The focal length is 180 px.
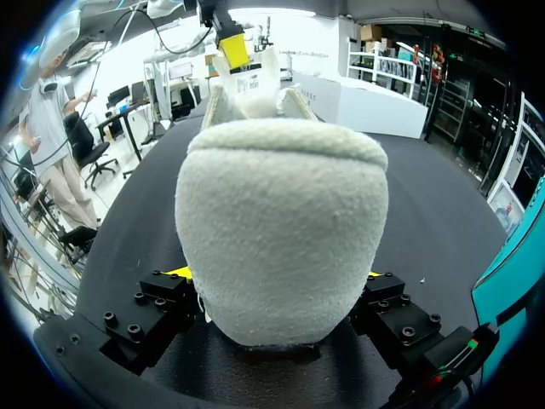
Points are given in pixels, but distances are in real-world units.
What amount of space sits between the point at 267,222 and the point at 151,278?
0.069 m

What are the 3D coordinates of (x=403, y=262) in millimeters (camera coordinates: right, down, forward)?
(116, 55, 125)

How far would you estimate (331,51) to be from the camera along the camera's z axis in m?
3.335

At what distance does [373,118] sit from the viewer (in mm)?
318

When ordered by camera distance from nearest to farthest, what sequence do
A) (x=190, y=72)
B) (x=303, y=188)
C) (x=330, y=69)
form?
(x=303, y=188), (x=190, y=72), (x=330, y=69)

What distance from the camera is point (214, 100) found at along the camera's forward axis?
0.088 m

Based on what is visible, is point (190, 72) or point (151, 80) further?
point (190, 72)

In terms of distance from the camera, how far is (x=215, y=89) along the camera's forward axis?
88 millimetres

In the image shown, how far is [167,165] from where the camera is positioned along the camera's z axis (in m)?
0.250

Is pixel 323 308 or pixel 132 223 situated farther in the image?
pixel 132 223

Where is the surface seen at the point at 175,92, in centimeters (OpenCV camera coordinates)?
(-234.5, -259.0, 326.6)

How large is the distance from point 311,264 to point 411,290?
132 millimetres

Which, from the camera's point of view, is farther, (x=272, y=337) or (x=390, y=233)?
(x=390, y=233)

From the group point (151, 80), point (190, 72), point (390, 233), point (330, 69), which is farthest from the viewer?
point (330, 69)

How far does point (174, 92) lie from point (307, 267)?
477.1 centimetres

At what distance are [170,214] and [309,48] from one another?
5060mm

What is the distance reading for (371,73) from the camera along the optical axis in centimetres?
314.2

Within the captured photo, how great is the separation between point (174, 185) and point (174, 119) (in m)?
2.289

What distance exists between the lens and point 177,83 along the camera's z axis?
10.372 feet

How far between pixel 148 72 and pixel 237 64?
6.657 feet

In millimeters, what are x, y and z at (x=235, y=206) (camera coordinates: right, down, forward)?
(-10, 1, 44)

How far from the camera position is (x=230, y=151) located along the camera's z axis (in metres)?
0.044

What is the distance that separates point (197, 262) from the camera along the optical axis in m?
0.054
